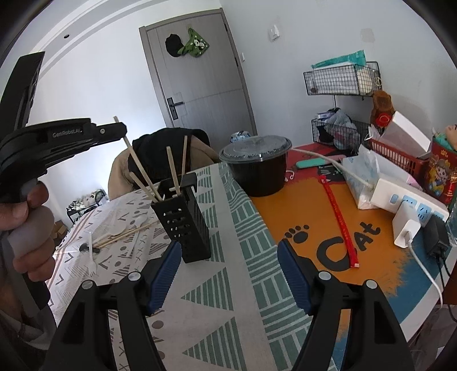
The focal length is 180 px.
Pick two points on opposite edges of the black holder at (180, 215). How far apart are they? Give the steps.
Physical span ≈ 13.9 cm
Edge pixels: (171, 178), (189, 262)
Apparent span = √((189 - 171)² + (262 - 178)²) = 86 px
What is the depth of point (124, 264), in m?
0.292
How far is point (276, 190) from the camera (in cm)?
39.3
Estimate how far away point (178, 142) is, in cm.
64.3
